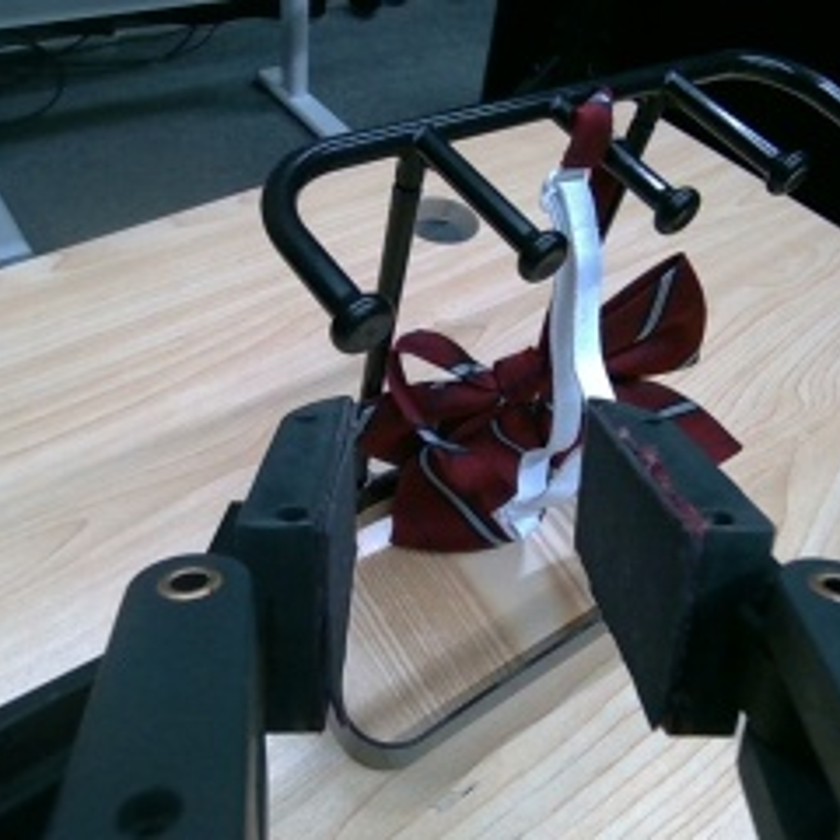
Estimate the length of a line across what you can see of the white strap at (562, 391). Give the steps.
Physical size ≈ 9.2 cm
Opposite edges: (544, 510), (591, 202)
Size in pixels = √((591 − 544)² + (510 − 202)²) = 312 px
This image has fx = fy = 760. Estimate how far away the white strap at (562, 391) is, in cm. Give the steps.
Distance = focal length × physical size / size in pixels = 760 × 9.2 / 312 = 22.4 cm
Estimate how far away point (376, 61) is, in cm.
204.9
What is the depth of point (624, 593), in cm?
8.9
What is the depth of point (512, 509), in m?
0.24
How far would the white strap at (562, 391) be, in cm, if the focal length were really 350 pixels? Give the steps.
Distance = focal length × physical size / size in pixels = 350 × 9.2 / 312 = 10.3 cm
